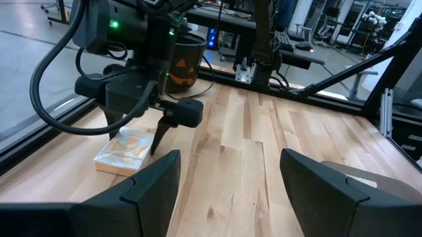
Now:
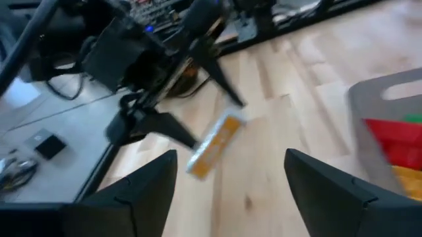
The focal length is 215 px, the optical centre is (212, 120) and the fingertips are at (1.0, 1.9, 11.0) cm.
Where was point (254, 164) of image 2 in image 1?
[223, 184]
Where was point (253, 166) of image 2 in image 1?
[221, 185]
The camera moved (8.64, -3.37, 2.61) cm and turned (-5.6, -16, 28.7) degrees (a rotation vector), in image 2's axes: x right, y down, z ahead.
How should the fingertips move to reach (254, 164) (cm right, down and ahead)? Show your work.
Same point in image 1: (223, 184)
Lens distortion: small
Corrected for the turn = (223, 184) rotated by (5.6, 16, -28.7) degrees = (309, 137)
Disparity in x = 309 - 254 = 55 px
Pixels from centre = 309 - 212 = 97 px
Depth = (focal length * move right - pixels from centre * move ahead) / disparity = (215 * 8.64 - 97 * 2.61) / 55 = (1857.6 - 253.17) / 55 = 1604.43 / 55 = 29.2 cm
Right of the camera = (x - centre x) * depth / focal length = (254 - 212) * 29.2 / 215 = 5.7 cm
Down from the camera = (y - centre y) * depth / focal length = (164 - 120) * 29.2 / 215 = 6.0 cm
From the fingertips = (right, down, depth) - fingertips = (5.7, 6.0, 29.2) - (1.0, 1.9, 11.0) = (4.7, 4.1, 18.2) cm
Is that point where the fingertips would close? no
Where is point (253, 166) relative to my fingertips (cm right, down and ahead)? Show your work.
Same point in image 1: (221, 185)
Lens distortion: small
Corrected for the turn = (221, 185) rotated by (5.6, 16, -28.7) degrees = (307, 139)
Disparity in x = 307 - 253 = 54 px
Pixels from centre = 307 - 212 = 95 px
Depth = (focal length * move right - pixels from centre * move ahead) / disparity = (215 * 8.64 - 95 * 2.61) / 54 = (1857.6 - 247.95) / 54 = 1609.65 / 54 = 29.8 cm
Right of the camera = (x - centre x) * depth / focal length = (253 - 212) * 29.8 / 215 = 5.7 cm
Down from the camera = (y - centre y) * depth / focal length = (166 - 120) * 29.8 / 215 = 6.4 cm
From the fingertips = (right, down, depth) - fingertips = (5.7, 6.4, 29.8) - (1.0, 1.9, 11.0) = (4.7, 4.5, 18.8) cm
Is that point where the fingertips would close? no
